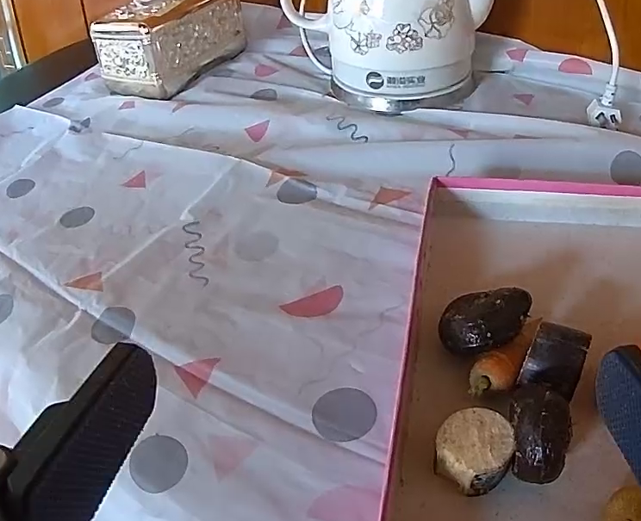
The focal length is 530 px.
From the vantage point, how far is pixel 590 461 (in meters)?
0.208

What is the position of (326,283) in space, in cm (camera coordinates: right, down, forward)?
(0.4, 1.4, 32.3)

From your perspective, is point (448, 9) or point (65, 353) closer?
point (65, 353)

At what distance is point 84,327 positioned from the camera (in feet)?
1.003

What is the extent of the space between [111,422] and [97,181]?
40.2 cm

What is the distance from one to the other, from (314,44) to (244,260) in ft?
1.179

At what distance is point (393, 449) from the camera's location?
0.658 ft

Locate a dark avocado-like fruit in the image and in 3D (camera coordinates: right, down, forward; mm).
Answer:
(483, 319), at (76, 29, 240)

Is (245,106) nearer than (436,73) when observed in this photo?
No

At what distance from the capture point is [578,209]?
0.329 m

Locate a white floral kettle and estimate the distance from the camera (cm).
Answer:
(401, 14), 43.1 cm

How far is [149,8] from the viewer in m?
0.540

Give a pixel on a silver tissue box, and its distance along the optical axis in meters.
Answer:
[169,40], 0.541 meters

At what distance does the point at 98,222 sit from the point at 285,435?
0.806 ft

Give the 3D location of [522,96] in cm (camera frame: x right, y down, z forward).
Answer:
(20.6, -16.5, 49.5)

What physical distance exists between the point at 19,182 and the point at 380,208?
0.352m

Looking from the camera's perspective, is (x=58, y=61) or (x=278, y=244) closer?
(x=278, y=244)

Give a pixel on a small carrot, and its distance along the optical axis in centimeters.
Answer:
[498, 367], 23.3 centimeters

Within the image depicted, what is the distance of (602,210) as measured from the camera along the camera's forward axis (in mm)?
325

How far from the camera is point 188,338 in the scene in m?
0.295

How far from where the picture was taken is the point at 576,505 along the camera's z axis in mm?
193

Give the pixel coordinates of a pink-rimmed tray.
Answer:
(420, 326)
